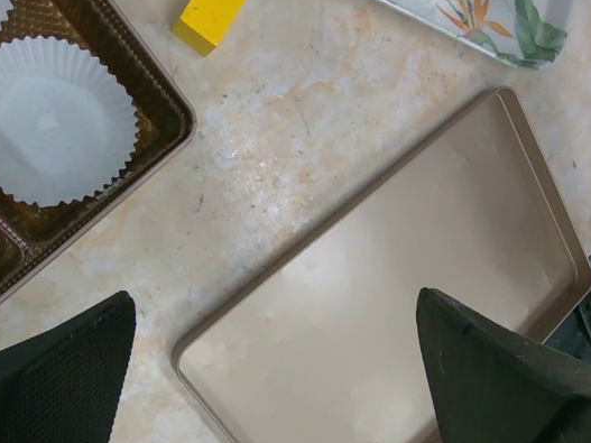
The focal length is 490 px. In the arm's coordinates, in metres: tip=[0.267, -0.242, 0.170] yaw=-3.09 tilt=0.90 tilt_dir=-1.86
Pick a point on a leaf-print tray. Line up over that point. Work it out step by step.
Leaf-print tray: at (510, 22)
Going straight down, the gripper lands at: (176, 261)
Gap right in the image: about 0.259 m
Gap up in the image: about 0.179 m
Image right, in the arm's axes = (cos(yaw), sin(yaw)) = (cos(-3.09), sin(-3.09)) = (-0.999, -0.052)
Image up, in the arm's axes = (-sin(yaw), cos(yaw)) = (0.052, -0.999)
Move = gap right * image right + gap up * image up = 0.259 * (-0.999, -0.052) + 0.179 * (0.052, -0.999) = (-0.249, -0.192) m
Goal = tip + move = (0.267, -0.242) + (-0.249, -0.192) = (0.018, -0.434) m
Length of the move = sqrt((-0.249)^2 + (-0.192)^2) = 0.314 m
Lined up already (within 0.02 m)? 0.314 >= 0.02, so no
